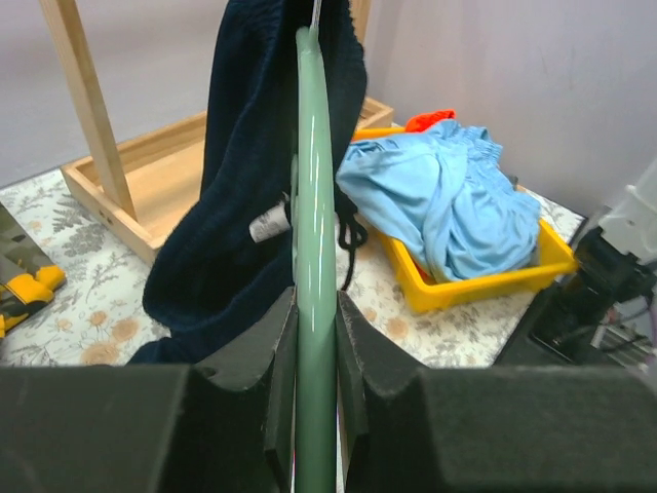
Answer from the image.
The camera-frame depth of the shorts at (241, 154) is 26.2 cm.
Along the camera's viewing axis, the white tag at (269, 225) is 29.1 cm out.
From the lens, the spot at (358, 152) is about 62.7 cm away.
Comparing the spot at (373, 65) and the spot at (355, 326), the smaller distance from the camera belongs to the spot at (355, 326).
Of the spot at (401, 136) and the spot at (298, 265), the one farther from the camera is the spot at (401, 136).
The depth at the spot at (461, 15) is 73.8 cm.
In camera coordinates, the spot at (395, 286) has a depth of 56.8 cm.
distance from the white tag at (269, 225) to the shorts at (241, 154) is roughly 5.5 cm
